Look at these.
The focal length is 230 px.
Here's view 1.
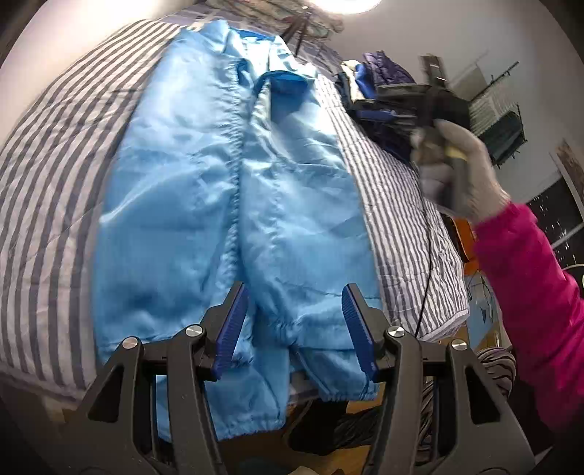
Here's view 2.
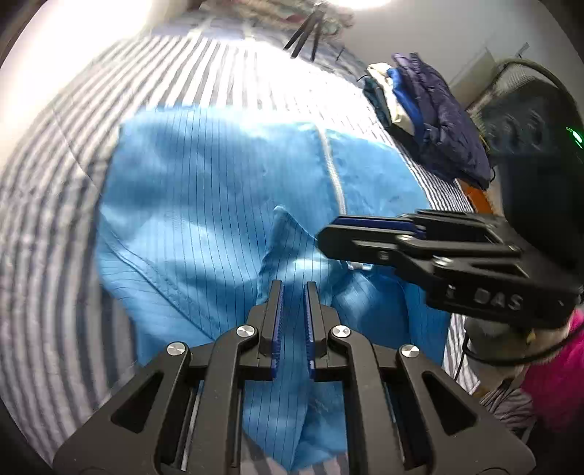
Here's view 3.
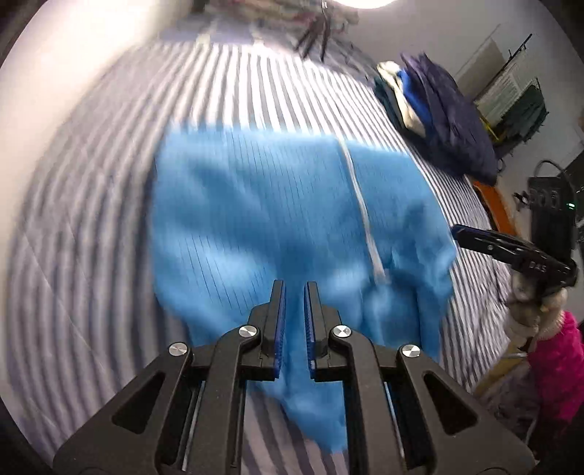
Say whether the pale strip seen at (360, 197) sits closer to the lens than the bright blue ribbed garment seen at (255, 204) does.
No.
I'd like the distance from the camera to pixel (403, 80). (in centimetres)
44.1 cm.
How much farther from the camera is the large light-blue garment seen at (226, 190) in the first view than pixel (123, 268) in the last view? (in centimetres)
6.2 cm.
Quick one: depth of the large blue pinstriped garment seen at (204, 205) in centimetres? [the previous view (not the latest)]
15.0 cm.
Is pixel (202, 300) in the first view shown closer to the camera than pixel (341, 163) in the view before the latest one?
Yes.
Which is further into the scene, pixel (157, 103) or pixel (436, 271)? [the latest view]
Pixel (157, 103).
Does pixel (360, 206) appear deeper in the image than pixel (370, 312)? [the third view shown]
Yes.
